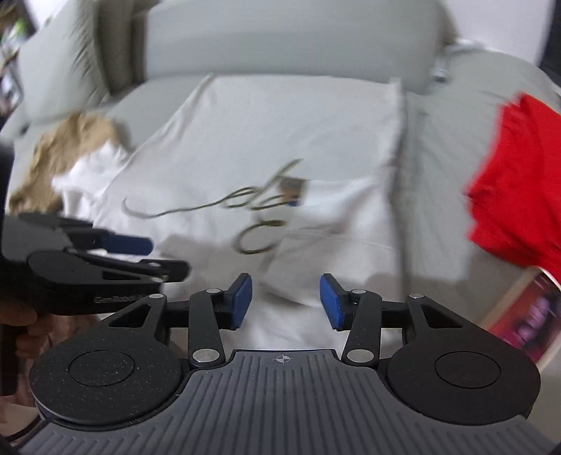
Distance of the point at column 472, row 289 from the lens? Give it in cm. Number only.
20.9
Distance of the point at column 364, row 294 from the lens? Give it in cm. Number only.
9.4
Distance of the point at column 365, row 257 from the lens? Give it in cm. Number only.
23.4
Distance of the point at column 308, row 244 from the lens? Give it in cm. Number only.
24.8
